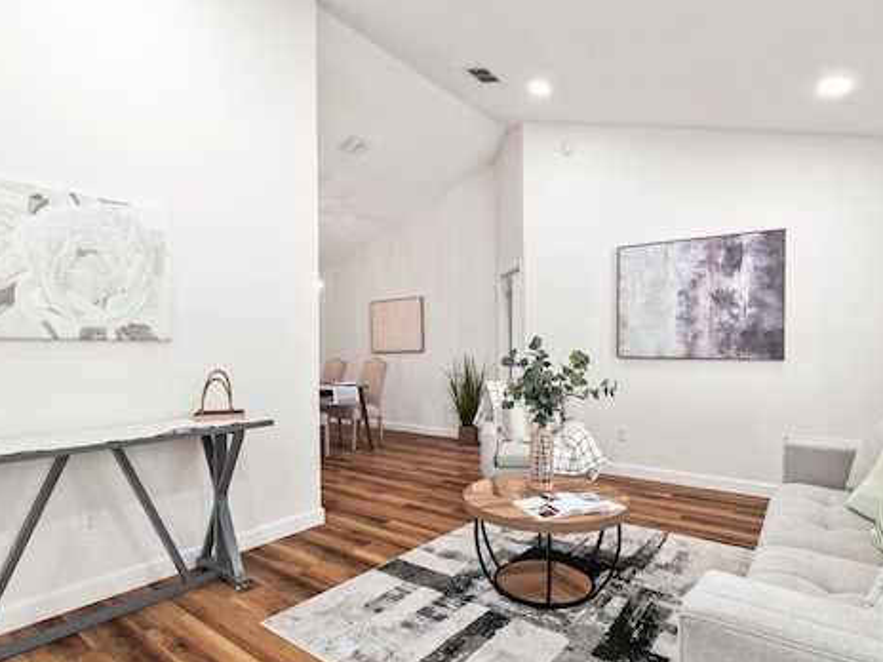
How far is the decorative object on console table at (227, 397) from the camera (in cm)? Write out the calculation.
Edges: (216, 368), (216, 419)
Actual size ≈ 26.1 cm
Size in the image = 419 − 368 = 51 px
Focal length ≈ 540 px
Distance = focal length × actual size / size in the image = 540 × 26.1 / 51 = 276.4 cm
